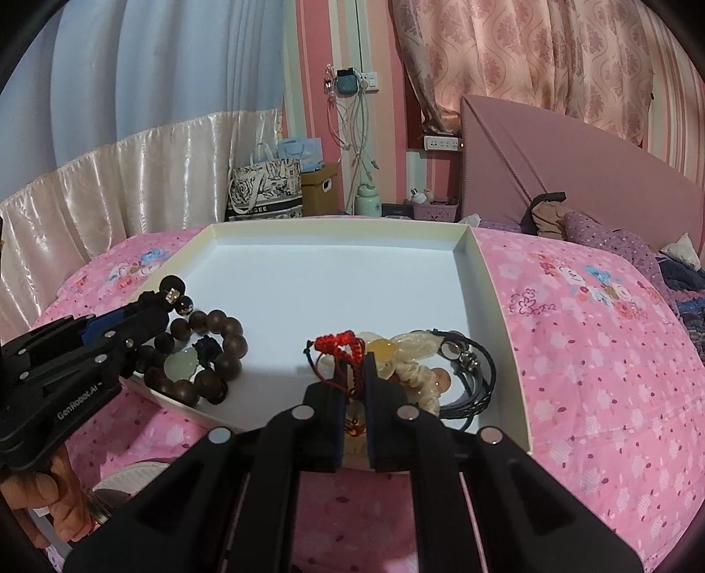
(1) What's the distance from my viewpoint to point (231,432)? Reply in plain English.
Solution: Around 67 millimeters.
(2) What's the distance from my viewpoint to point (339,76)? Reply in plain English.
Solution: Around 867 millimeters.
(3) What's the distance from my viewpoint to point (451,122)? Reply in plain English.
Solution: Around 921 millimeters.
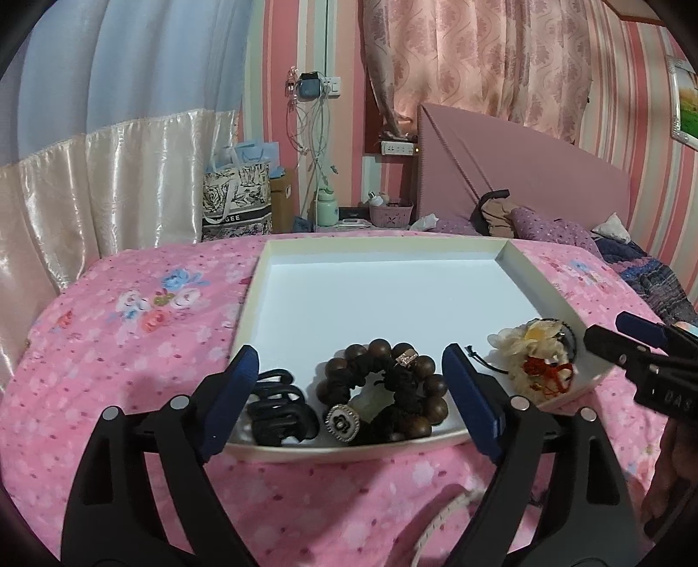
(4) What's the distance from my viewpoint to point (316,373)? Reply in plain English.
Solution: Around 199 millimeters.
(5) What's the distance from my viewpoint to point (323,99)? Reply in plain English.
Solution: Around 955 millimeters.
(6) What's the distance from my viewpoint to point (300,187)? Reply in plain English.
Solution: Around 1170 millimeters.
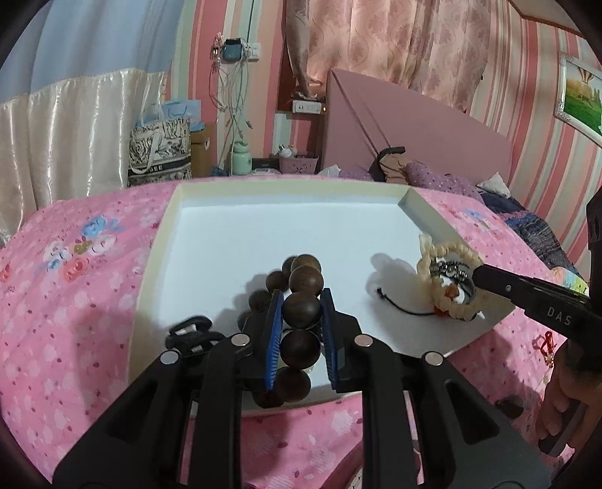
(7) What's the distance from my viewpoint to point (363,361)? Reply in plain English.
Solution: Around 69 millimeters.
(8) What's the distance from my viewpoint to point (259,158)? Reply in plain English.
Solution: Around 1142 millimeters.
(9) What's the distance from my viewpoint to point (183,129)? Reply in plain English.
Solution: Around 650 millimeters.
